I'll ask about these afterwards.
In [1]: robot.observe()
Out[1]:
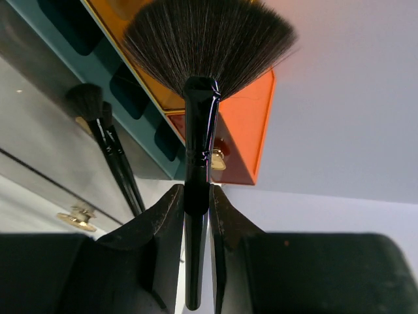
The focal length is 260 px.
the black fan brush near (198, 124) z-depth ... 121 millimetres
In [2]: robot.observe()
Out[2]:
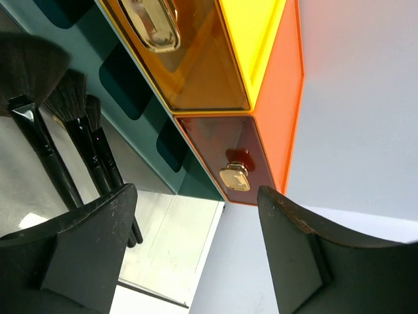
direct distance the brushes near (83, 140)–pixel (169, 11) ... 133 millimetres
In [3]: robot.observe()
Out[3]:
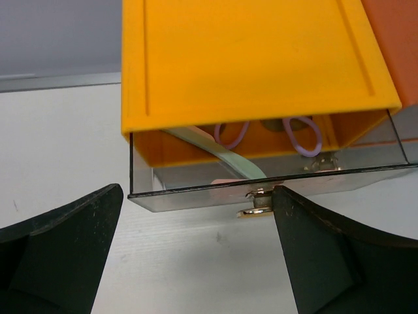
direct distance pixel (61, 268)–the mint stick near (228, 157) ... 137 millimetres
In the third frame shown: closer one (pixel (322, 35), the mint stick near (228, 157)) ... pixel (322, 35)
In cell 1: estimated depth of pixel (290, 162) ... 685 millimetres
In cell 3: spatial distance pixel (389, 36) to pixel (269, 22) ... 76 millimetres
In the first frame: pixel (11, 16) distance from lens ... 236 millimetres
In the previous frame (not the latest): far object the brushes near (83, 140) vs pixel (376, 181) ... pixel (376, 181)
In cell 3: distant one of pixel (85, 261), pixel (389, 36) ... pixel (389, 36)
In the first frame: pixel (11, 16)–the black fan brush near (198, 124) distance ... 243 millimetres
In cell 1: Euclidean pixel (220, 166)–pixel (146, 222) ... 264 millimetres
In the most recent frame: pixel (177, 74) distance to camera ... 154 millimetres
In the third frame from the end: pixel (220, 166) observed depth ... 349 millimetres
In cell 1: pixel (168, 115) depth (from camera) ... 301 millimetres
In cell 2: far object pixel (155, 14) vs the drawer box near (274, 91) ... the drawer box near (274, 91)
